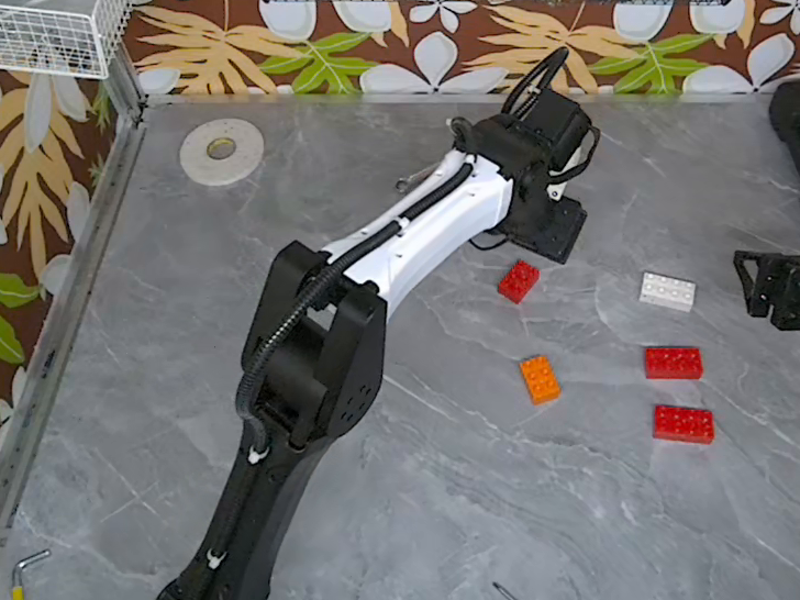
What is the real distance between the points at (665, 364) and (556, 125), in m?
0.35
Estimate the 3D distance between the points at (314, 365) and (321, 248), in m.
0.49
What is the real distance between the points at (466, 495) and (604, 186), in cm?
46.6
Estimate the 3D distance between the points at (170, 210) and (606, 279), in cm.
59.8
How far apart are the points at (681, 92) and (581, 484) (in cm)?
64.9
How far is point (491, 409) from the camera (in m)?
0.92
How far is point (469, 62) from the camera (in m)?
1.22
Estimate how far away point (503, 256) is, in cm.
105.3
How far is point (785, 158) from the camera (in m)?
1.15
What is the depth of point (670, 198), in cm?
112.5
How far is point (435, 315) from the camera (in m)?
1.00
